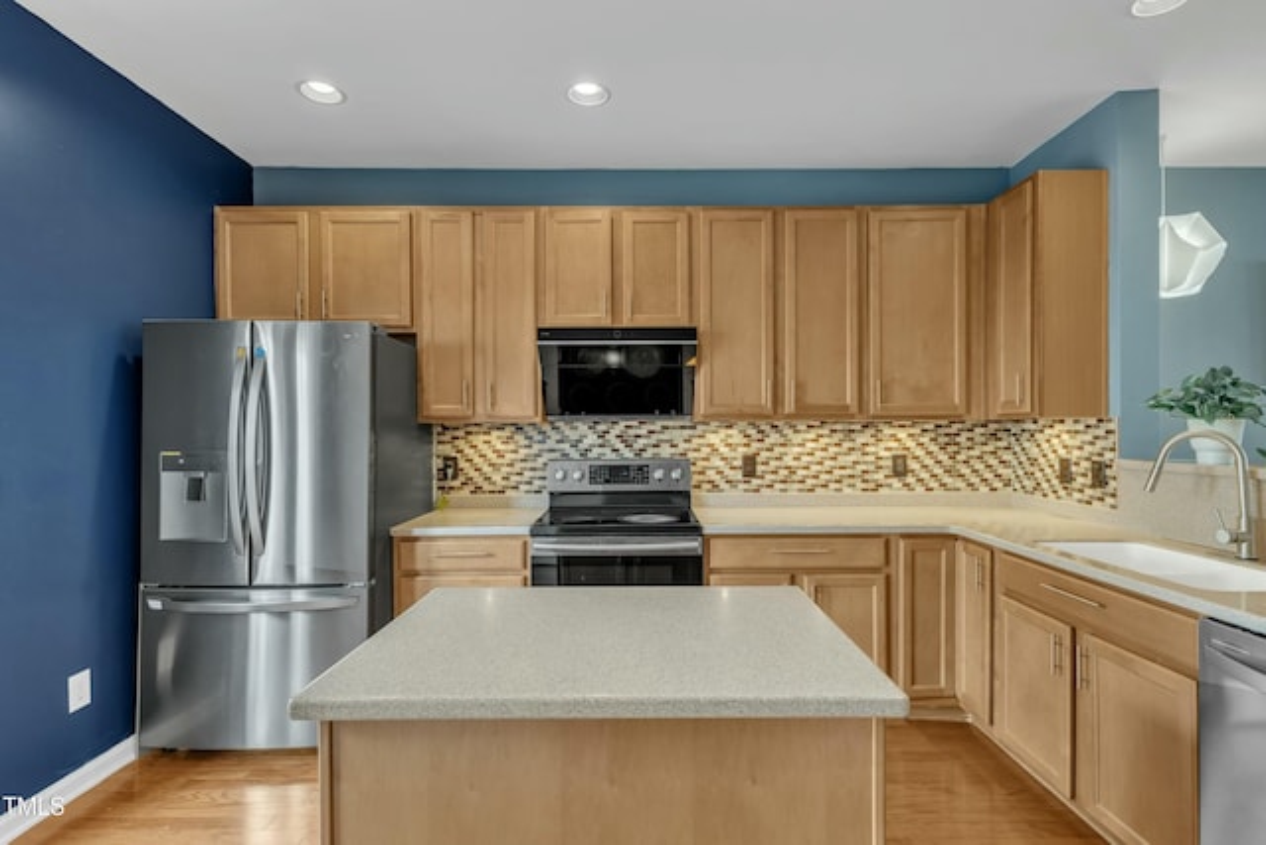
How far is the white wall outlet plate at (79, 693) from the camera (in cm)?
261.3
